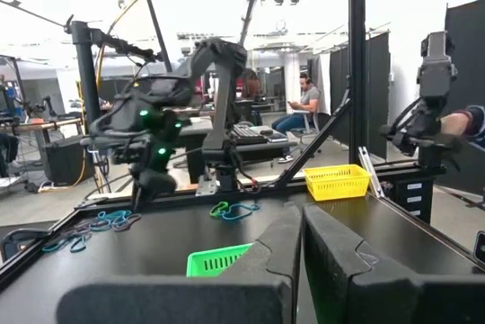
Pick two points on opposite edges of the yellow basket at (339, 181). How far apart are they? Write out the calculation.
Real span ≈ 15.3 cm
Opposite edges: (307, 185), (369, 179)
Span in pixels = √((369 − 307)² + (185 − 179)²) = 62 px
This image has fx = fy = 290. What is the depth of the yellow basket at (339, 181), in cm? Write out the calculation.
Depth = focal length × real span ÷ span in pixels = 290 × 15.3 ÷ 62 = 71.6 cm
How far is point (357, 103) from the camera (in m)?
0.776
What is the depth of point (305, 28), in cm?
423.4
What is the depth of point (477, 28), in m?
2.173
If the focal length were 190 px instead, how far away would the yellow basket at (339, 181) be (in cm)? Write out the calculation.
Depth = focal length × real span ÷ span in pixels = 190 × 15.3 ÷ 62 = 46.9 cm
